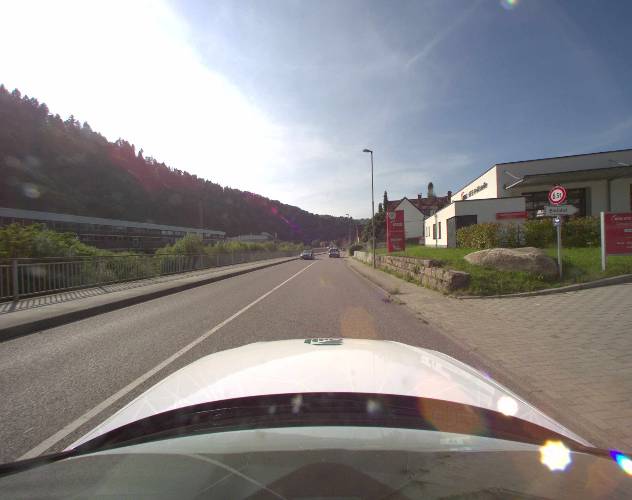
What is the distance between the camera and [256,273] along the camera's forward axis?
15923mm

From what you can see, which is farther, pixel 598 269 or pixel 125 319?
pixel 598 269

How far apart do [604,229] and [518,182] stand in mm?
12345

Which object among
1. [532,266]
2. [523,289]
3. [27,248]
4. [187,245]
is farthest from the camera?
[187,245]

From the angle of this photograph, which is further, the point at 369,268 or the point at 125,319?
the point at 369,268

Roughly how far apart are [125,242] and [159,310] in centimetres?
7554

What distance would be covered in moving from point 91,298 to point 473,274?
11.2m

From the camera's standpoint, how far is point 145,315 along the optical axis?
19.0 feet

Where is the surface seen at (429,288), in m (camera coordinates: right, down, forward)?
(3.61, 1.31, 7.81)

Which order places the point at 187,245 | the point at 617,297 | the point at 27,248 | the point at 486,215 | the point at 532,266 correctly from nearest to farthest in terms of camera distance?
1. the point at 617,297
2. the point at 532,266
3. the point at 486,215
4. the point at 27,248
5. the point at 187,245

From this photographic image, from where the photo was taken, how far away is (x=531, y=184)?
16955mm

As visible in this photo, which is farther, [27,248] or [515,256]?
[27,248]

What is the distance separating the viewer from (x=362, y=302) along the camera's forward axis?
6875 mm

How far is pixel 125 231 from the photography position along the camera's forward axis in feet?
211

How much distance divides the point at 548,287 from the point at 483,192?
18.0 m

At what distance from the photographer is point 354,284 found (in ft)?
34.1

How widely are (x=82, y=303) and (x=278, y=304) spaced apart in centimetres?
527

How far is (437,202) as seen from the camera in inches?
1888

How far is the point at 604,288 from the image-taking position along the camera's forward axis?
5.35 m

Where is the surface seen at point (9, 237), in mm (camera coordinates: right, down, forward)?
(-33332, -1149, 25374)

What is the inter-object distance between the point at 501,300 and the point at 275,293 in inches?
258

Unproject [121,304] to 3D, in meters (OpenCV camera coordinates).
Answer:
(-5.76, 1.59, 6.85)

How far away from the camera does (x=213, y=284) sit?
36.8 feet
